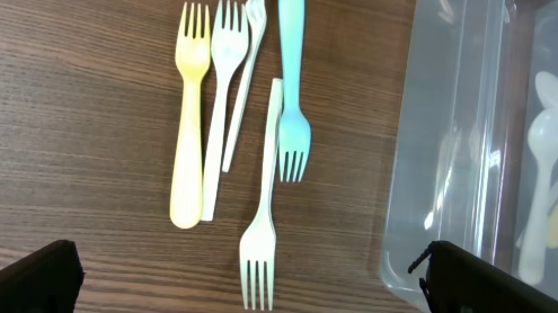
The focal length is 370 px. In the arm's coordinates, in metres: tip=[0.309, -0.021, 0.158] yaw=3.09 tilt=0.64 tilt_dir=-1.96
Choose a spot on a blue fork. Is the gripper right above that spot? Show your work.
Blue fork: at (295, 134)
Spot straight below the gripper: (195, 208)
Error right in the picture: about 0.071 m
Error up in the picture: about 0.055 m
Picture right, in the arm's axes = (cos(yaw), sin(yaw)) = (cos(3.09), sin(3.09)) = (-0.999, 0.052)
Picture up, in the arm's axes = (-sin(yaw), cos(yaw)) = (-0.052, -0.999)
Move = error right * picture right + error up * picture up = 0.071 * (-0.999, 0.052) + 0.055 * (-0.052, -0.999) = (-0.074, -0.051) m
New position = tip + move = (0.309, -0.021) + (-0.074, -0.051) = (0.235, -0.072) m
Length of the move = sqrt((-0.074)^2 + (-0.051)^2) = 0.090 m
Lined up (within 0.02 m)? 0.090 >= 0.02, so no
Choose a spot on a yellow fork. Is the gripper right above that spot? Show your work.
Yellow fork: at (193, 42)
Spot straight below the gripper: (195, 208)
Error right in the picture: about -0.006 m
Error up in the picture: about 0.120 m
Picture right, in the arm's axes = (cos(yaw), sin(yaw)) = (cos(3.09), sin(3.09)) = (-0.999, 0.052)
Picture up, in the arm's axes = (-sin(yaw), cos(yaw)) = (-0.052, -0.999)
Move = error right * picture right + error up * picture up = -0.006 * (-0.999, 0.052) + 0.120 * (-0.052, -0.999) = (0.000, -0.120) m
New position = tip + move = (0.309, -0.021) + (0.000, -0.120) = (0.309, -0.141) m
Length of the move = sqrt(0.000^2 + (-0.120)^2) = 0.120 m
Lined up (within 0.02 m)? 0.120 >= 0.02, so no
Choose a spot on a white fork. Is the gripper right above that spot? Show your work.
White fork: at (258, 241)
Spot straight below the gripper: (195, 208)
Error right in the picture: about 0.045 m
Error up in the picture: about -0.024 m
Picture right, in the arm's axes = (cos(yaw), sin(yaw)) = (cos(3.09), sin(3.09)) = (-0.999, 0.052)
Picture up, in the arm's axes = (-sin(yaw), cos(yaw)) = (-0.052, -0.999)
Move = error right * picture right + error up * picture up = 0.045 * (-0.999, 0.052) + (-0.024) * (-0.052, -0.999) = (-0.044, 0.026) m
New position = tip + move = (0.309, -0.021) + (-0.044, 0.026) = (0.265, 0.005) m
Length of the move = sqrt((-0.044)^2 + 0.026^2) = 0.051 m
Lined up (within 0.02 m)? 0.051 >= 0.02, so no
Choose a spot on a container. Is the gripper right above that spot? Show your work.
Container: at (514, 20)
Spot straight below the gripper: (195, 208)
Error right in the picture: about 0.305 m
Error up in the picture: about 0.178 m
Picture right, in the arm's axes = (cos(yaw), sin(yaw)) = (cos(3.09), sin(3.09)) = (-0.999, 0.052)
Picture up, in the arm's axes = (-sin(yaw), cos(yaw)) = (-0.052, -0.999)
Move = error right * picture right + error up * picture up = 0.305 * (-0.999, 0.052) + 0.178 * (-0.052, -0.999) = (-0.314, -0.162) m
New position = tip + move = (0.309, -0.021) + (-0.314, -0.162) = (-0.005, -0.183) m
Length of the move = sqrt((-0.314)^2 + (-0.162)^2) = 0.353 m
Lined up (within 0.02 m)? 0.353 >= 0.02, so no
